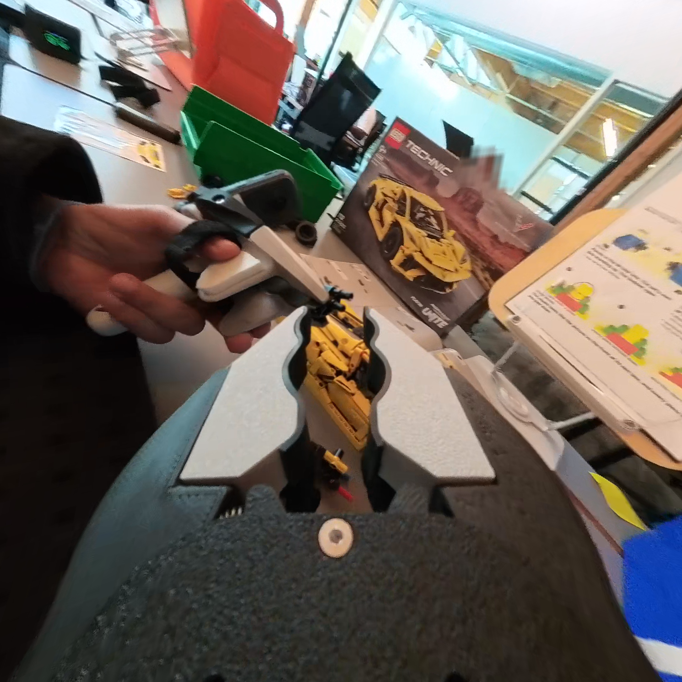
Of the green bin at x=251, y=162 and the spot at pixel x=542, y=129, which has the smaller depth? Reply in plain English.

The green bin at x=251, y=162 is nearer.

How far away does the stand at x=605, y=295 sit from the point where this was shot? Roughly is fine. Reply in plain English.

It's roughly 17 inches from the lens.

Depth estimate for the yellow lego car at x=341, y=369, please. Roughly is fine. Reply in plain English.

Roughly 11 inches.

The spot at pixel x=108, y=14: less than 73 inches from camera? Yes or no?

yes

The spot at pixel x=344, y=29 or the spot at pixel x=615, y=28, which one's closer? Reply in plain English.

That's the spot at pixel x=615, y=28.

I need to know which is nearer the camera, the spot at pixel x=362, y=377 or the spot at pixel x=91, y=483. Reply in plain English.

The spot at pixel x=91, y=483, I think.

